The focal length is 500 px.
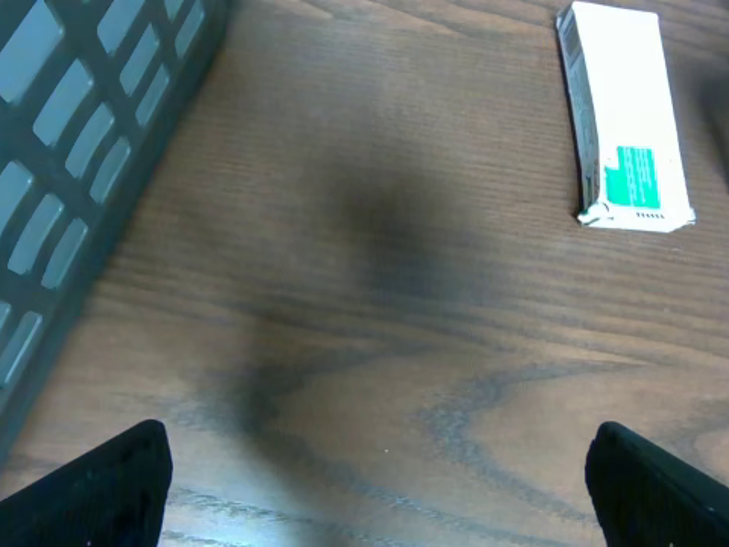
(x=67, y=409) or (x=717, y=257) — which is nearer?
(x=67, y=409)

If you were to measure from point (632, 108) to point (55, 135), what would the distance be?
251 mm

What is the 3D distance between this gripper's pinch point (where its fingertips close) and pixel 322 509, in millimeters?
130

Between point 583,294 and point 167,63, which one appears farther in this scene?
point 583,294

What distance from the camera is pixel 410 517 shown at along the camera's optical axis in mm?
208

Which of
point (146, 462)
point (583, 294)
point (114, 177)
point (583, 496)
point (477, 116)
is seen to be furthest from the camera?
point (477, 116)

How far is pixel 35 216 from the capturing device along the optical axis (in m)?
0.151

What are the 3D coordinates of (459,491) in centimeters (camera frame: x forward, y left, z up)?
(21.2, -4.1, -9.5)

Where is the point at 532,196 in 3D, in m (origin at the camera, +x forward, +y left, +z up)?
(0.254, -0.087, 0.040)

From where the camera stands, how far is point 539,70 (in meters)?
0.277

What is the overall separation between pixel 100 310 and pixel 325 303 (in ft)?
0.324

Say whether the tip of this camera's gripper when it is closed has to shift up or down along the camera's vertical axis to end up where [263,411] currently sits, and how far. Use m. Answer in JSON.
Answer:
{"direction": "down", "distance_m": 0.026}

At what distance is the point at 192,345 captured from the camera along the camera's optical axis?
0.717 ft

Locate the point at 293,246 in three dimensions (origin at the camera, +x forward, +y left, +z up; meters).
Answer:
(0.235, 0.033, 0.013)

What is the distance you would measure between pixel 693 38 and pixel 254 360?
0.317 m

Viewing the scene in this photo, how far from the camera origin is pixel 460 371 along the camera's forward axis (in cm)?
22.7

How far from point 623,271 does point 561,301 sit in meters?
0.039

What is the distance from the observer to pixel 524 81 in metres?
0.274

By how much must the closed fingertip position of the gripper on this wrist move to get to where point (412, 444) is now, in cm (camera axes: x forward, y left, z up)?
(12.1, -2.0, -4.1)

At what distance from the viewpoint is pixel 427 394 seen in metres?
0.223

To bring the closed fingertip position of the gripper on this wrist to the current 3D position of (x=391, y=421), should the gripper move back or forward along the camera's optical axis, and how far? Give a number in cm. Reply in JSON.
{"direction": "forward", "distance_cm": 12.3}

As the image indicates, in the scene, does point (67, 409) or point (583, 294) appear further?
point (583, 294)

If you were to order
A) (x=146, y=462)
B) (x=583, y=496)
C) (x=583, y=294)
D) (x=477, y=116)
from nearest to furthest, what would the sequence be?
(x=146, y=462) < (x=583, y=496) < (x=583, y=294) < (x=477, y=116)

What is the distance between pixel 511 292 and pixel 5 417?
0.214 meters

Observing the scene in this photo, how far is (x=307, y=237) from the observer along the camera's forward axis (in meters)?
0.237

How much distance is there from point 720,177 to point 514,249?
13.2 cm

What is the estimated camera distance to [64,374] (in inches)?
8.27
